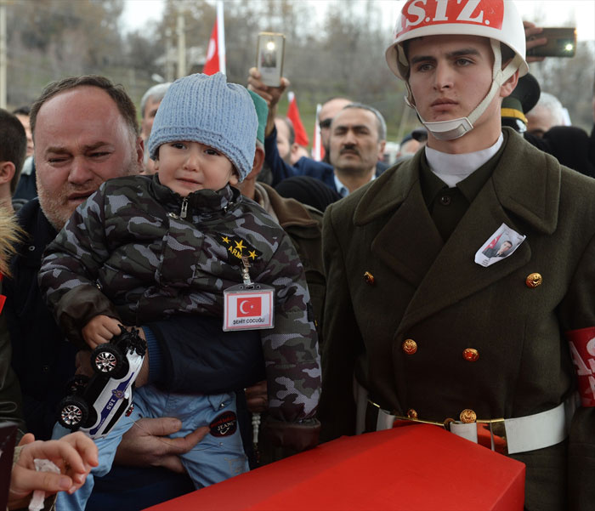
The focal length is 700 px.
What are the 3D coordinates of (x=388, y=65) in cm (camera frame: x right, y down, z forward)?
(36, -74, 273)

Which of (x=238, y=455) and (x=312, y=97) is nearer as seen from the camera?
(x=238, y=455)

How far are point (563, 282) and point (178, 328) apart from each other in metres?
1.23

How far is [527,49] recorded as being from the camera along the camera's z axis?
11.5 ft

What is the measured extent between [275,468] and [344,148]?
4.62 m

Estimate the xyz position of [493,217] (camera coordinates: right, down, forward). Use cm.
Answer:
(66, -13, 234)

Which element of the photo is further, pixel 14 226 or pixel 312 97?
pixel 312 97

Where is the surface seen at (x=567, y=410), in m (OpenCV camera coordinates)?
(0.93, 0.53, 2.39)

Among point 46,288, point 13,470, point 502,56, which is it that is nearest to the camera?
point 13,470

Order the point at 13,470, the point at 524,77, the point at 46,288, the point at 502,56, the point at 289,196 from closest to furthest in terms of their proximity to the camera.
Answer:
1. the point at 13,470
2. the point at 46,288
3. the point at 502,56
4. the point at 524,77
5. the point at 289,196

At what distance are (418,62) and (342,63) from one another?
166 feet

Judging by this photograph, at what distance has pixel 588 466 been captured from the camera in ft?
7.35

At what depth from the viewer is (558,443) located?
2.35 meters

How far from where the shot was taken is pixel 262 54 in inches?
150

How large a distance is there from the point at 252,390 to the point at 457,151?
3.72ft

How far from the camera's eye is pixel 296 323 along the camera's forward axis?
220cm

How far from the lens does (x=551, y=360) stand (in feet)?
7.41

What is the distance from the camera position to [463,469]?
5.84 feet

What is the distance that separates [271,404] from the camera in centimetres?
213

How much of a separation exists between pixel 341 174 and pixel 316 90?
42294mm

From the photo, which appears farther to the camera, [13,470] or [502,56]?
[502,56]

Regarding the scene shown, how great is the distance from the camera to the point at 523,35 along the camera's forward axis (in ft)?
8.25

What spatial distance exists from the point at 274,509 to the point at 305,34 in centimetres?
5467
